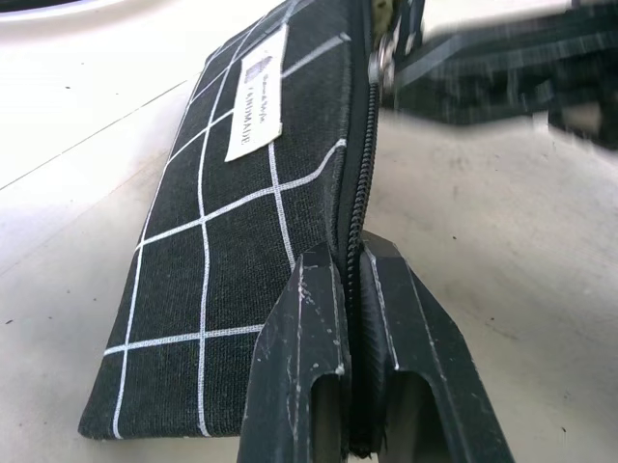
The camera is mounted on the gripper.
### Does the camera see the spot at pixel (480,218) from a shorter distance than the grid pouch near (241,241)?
No.

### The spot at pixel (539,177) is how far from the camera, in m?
Approximately 0.250 m.

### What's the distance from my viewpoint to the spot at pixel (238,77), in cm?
Approximately 16.6 cm.

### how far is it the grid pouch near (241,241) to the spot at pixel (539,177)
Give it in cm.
Approximately 22.1 cm.

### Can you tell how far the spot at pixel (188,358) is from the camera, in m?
Approximately 0.113 m.

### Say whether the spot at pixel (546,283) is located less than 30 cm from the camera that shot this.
Yes.

